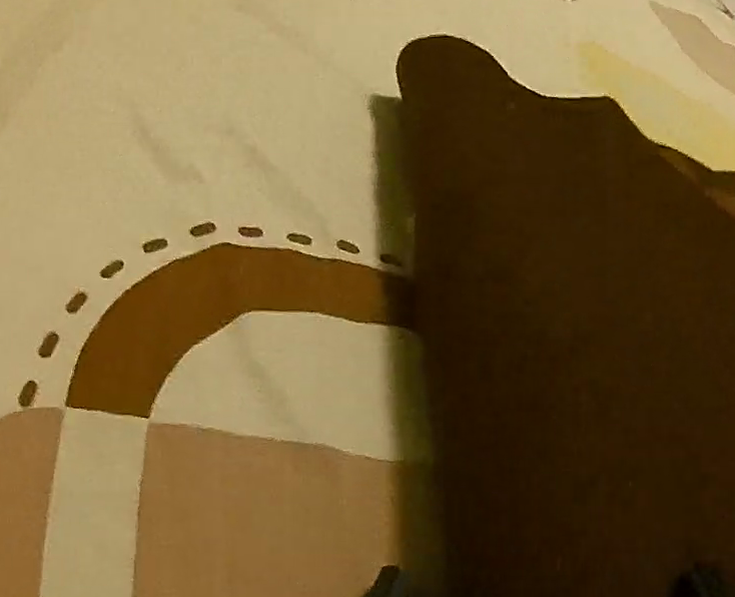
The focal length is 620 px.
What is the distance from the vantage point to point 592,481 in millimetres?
103

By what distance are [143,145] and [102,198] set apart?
2.4 centimetres

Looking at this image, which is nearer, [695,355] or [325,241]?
[695,355]

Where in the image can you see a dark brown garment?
[641,395]

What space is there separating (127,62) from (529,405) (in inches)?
6.97

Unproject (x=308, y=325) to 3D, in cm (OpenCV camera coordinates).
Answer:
(-1.4, 0.6, 14.6)

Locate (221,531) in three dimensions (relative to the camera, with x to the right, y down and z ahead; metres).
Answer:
(-0.030, 0.042, 0.109)

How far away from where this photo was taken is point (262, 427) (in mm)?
126

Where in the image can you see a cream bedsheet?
[40,84]

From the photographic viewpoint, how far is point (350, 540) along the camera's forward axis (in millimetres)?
115

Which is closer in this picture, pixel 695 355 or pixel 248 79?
pixel 695 355

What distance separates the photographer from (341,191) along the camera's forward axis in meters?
0.181

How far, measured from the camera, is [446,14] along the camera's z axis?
0.994 feet

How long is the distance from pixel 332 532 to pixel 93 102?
0.150 metres

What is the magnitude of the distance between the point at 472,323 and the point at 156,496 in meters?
0.074

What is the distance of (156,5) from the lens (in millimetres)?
224

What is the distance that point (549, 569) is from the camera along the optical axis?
9.3 centimetres

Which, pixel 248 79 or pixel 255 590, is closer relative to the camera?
pixel 255 590

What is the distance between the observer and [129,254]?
0.472ft
